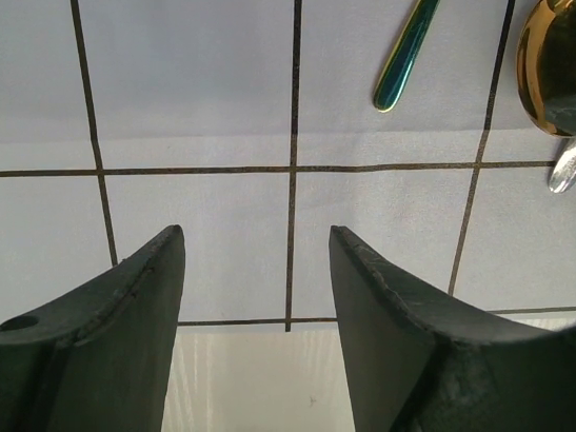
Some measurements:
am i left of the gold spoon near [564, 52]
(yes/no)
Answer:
yes
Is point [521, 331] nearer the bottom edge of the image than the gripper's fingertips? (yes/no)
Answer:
yes
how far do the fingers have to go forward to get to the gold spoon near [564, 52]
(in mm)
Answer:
63
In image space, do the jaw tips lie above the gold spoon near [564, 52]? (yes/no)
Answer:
no
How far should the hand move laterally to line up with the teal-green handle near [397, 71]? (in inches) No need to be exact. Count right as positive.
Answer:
2
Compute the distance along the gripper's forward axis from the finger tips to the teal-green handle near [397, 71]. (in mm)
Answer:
65
